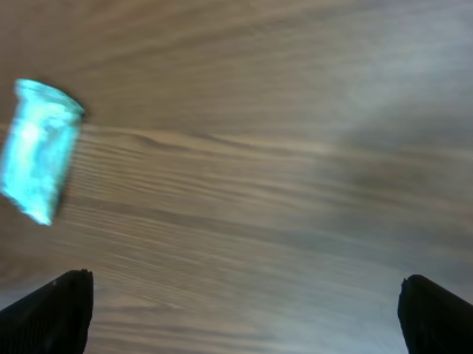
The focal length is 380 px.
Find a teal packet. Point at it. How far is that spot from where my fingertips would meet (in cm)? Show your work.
Where the fingertips would meet: pixel (246, 292), depth ≈ 9.5 cm
Teal packet: pixel (46, 122), depth ≈ 34.9 cm
Forward = object depth - fingertip depth = 34.9 - 9.5 = 25.4 cm
Right of the fingertips ≈ -18.7 cm
Down from the fingertips ≈ -6.5 cm
Total distance = sqrt(forward^2 + right^2 + down^2) = sqrt(25.4^2 + (-18.7)^2 + (-6.5)^2) = 32.2 cm
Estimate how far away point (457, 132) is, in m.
0.242
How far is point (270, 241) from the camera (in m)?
0.301
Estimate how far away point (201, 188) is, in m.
0.322
